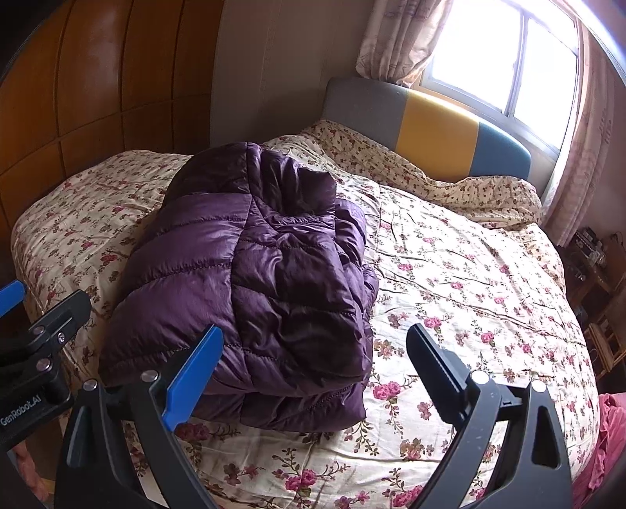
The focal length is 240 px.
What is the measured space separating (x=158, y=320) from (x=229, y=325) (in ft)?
0.154

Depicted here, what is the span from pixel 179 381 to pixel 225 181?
23.3 centimetres

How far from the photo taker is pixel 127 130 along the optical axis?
2.875 feet

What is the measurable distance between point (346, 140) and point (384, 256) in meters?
0.822

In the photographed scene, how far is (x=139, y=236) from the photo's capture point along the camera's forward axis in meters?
0.316

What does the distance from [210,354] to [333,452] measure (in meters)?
0.144

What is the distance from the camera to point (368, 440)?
0.534 ft

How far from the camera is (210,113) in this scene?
1.463 meters

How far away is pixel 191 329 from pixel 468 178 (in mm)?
1185

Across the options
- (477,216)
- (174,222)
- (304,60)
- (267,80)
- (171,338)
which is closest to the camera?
(171,338)

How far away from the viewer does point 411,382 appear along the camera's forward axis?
8.42 inches

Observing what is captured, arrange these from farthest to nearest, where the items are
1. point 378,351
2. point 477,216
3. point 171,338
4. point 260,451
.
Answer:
point 477,216, point 378,351, point 260,451, point 171,338

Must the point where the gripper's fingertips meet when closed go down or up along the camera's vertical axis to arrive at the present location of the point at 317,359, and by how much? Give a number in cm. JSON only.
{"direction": "down", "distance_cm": 2.0}

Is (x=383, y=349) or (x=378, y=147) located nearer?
(x=383, y=349)

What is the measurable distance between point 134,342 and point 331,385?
0.129 m

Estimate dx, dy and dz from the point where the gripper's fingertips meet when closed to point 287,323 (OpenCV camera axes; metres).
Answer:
(-0.017, 0.001, 0.014)

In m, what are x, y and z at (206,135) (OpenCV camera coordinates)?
(-0.827, -0.982, 1.557)

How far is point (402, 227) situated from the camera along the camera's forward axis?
18.05 inches

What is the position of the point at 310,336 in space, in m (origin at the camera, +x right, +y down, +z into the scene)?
(-0.002, 0.044, 0.138)

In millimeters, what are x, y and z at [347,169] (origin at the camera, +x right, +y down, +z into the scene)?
(156, -424, 1040)

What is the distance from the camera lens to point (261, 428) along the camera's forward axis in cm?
15.3

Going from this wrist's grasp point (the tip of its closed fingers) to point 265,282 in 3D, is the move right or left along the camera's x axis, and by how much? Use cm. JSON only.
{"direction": "left", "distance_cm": 3.2}

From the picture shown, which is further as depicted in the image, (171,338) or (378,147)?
(378,147)

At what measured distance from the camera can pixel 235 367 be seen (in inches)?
4.94

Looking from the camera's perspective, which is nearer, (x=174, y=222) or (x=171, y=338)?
(x=171, y=338)

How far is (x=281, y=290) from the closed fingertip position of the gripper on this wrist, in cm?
3.7

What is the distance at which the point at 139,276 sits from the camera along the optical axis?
6.06 inches
